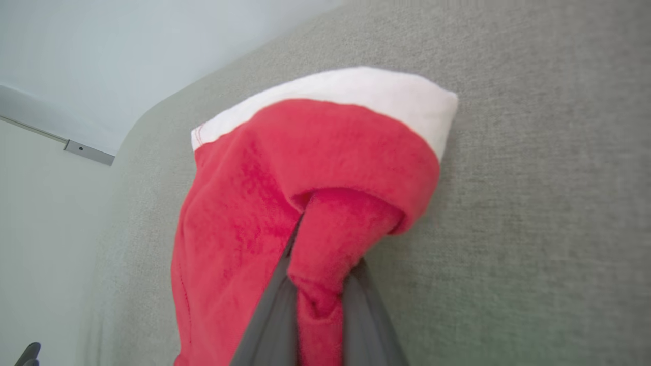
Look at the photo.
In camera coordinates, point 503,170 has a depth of 0.100 metres.
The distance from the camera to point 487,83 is 0.116 metres.
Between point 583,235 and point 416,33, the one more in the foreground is point 583,235.
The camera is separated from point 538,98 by 0.100 metres.
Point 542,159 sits 0.092 metres from the camera.
